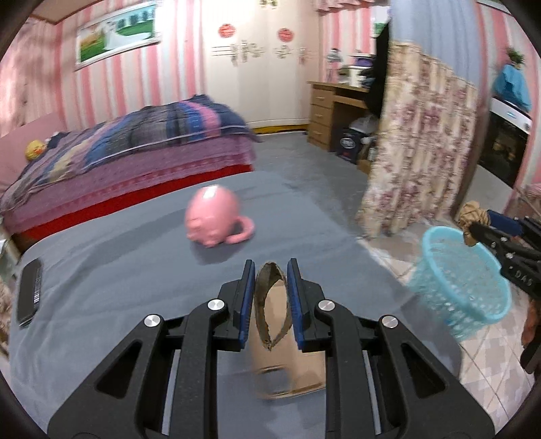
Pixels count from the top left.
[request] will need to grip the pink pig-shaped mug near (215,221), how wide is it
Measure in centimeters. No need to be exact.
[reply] 9 centimeters.
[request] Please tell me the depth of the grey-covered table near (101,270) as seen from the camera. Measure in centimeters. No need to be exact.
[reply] 25 centimeters.
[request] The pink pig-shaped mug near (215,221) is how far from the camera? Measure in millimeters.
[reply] 292 millimeters.
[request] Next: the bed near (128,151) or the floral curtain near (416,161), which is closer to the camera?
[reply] The floral curtain.
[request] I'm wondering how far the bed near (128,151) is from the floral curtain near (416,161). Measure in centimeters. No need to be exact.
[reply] 143 centimeters.
